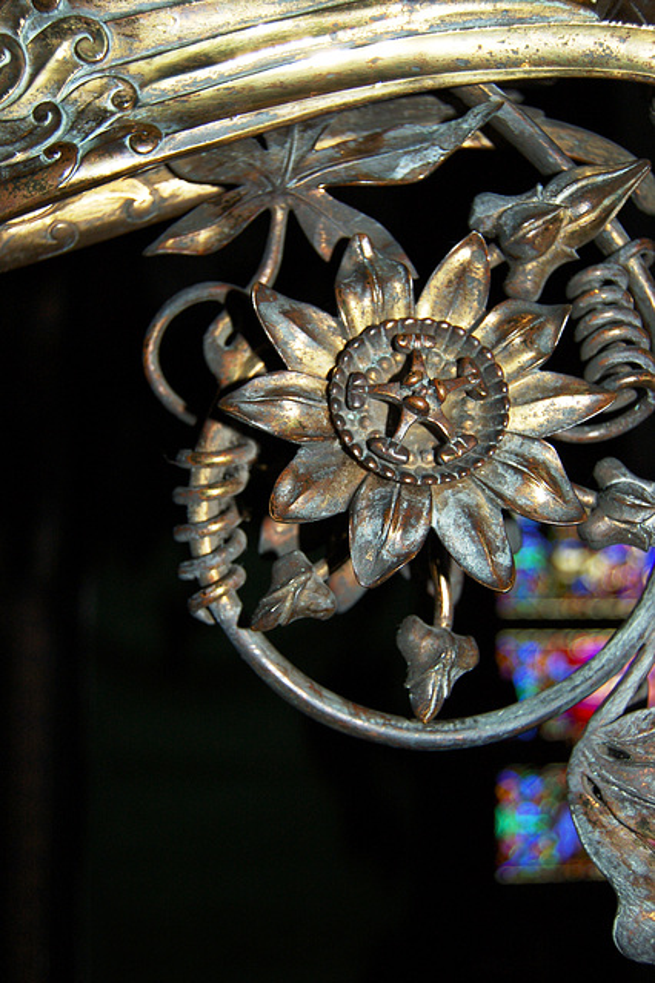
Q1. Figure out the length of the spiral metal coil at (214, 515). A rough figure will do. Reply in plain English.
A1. It's about 6 cm long.

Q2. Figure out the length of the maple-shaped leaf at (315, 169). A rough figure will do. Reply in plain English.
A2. It's about 12 cm long.

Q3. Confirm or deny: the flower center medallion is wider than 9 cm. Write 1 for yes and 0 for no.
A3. 0

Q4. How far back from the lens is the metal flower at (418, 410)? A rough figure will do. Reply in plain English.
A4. The depth is 43 cm.

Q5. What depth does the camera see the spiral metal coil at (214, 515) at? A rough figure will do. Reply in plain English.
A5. Roughly 47 cm from the viewpoint.

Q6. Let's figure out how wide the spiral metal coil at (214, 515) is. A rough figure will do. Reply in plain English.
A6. The spiral metal coil at (214, 515): about 2 cm.

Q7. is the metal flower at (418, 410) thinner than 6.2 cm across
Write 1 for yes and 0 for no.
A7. 0

